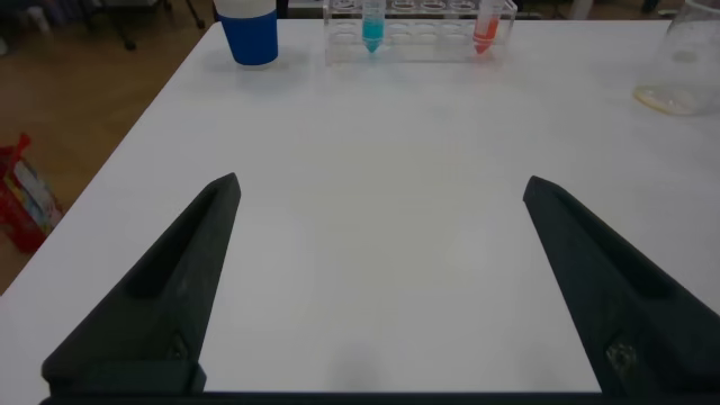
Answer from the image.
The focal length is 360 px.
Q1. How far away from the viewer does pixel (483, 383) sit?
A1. Its depth is about 0.211 meters.

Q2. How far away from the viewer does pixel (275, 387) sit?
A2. Its depth is about 0.209 meters.

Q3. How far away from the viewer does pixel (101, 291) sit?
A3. Its depth is about 0.250 meters.

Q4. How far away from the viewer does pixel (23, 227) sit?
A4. Its depth is about 1.038 meters.

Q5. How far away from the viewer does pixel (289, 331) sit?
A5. Its depth is about 0.232 meters.

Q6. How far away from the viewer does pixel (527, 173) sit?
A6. Its depth is about 0.337 meters.

